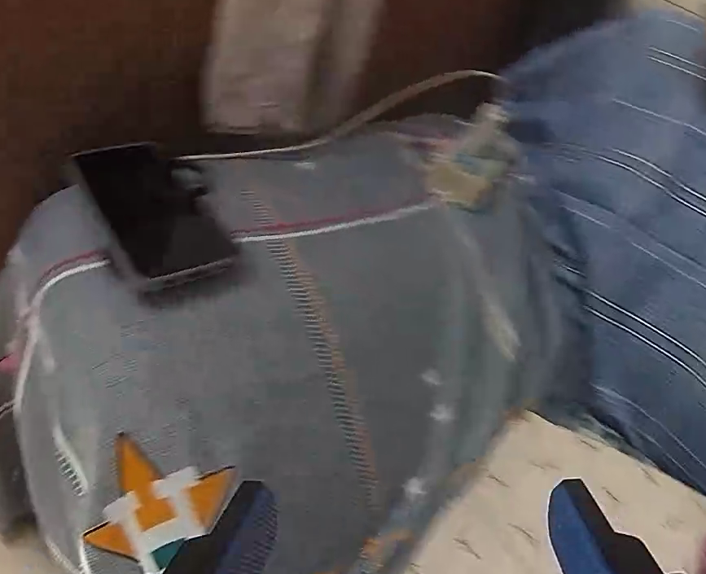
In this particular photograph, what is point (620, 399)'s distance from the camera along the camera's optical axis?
0.47 meters

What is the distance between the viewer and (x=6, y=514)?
0.45 meters

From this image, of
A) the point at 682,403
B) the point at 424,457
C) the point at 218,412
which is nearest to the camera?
the point at 218,412

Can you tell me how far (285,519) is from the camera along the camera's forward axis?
0.936 feet

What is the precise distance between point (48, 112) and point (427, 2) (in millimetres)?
397

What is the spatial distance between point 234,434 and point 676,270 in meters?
0.44

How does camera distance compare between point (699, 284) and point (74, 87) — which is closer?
point (74, 87)

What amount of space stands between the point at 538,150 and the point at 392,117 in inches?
6.72

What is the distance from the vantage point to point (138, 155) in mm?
365

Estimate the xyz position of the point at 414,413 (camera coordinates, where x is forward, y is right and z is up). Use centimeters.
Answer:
(37.3, 4.7, -9.6)

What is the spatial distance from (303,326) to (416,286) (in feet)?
0.40

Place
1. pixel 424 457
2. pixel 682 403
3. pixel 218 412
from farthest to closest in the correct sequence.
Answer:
pixel 682 403 → pixel 424 457 → pixel 218 412

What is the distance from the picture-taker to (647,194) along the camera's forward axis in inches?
17.91

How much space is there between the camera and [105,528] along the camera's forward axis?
0.772ft

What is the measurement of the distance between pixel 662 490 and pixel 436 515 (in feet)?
0.74

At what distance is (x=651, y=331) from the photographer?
1.483 feet

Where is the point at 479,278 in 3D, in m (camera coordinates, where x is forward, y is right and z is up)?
(0.471, 0.120, 0.009)

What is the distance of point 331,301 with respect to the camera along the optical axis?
372mm

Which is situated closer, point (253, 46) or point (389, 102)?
point (253, 46)

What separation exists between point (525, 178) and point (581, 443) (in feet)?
0.96

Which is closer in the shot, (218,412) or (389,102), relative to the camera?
(218,412)

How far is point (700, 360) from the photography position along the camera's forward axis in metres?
0.42

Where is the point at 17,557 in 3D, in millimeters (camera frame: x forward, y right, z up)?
(437, -415, -295)
